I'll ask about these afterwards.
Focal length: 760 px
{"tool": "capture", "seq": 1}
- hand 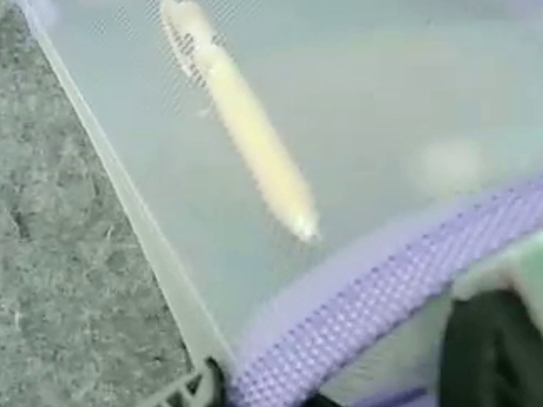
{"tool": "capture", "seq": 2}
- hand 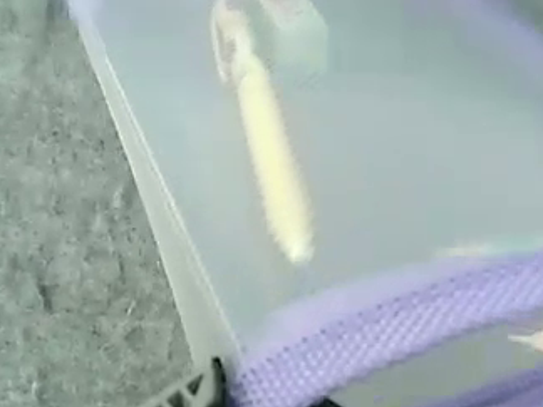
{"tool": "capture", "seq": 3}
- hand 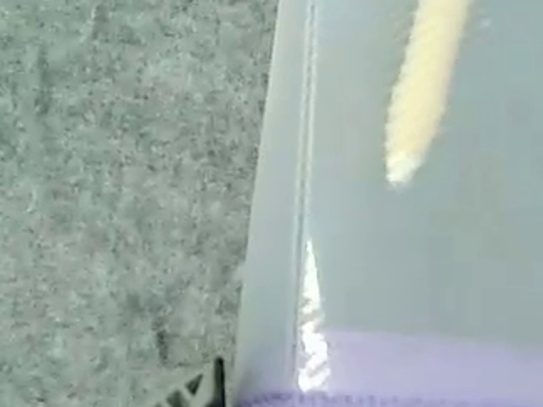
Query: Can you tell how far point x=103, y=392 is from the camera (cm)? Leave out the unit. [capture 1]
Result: 24.2
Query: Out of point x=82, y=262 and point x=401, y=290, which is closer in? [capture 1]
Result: point x=401, y=290
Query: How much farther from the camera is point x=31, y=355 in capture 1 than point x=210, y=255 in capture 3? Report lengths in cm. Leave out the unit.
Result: 3.6
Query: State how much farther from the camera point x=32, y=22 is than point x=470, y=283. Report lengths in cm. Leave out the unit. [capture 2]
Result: 12.3
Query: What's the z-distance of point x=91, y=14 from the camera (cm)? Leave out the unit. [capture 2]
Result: 23.8
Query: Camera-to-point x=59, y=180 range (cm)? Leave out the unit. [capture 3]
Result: 19.3
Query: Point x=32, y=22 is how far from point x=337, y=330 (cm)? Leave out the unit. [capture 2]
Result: 16.8
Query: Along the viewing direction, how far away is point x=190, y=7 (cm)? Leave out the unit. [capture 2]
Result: 23.6
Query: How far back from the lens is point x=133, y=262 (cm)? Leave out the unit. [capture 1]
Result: 24.4
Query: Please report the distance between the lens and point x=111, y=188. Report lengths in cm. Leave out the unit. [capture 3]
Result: 19.4
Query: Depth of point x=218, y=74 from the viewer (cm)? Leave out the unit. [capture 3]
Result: 18.8
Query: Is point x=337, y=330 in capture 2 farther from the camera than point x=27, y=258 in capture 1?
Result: no
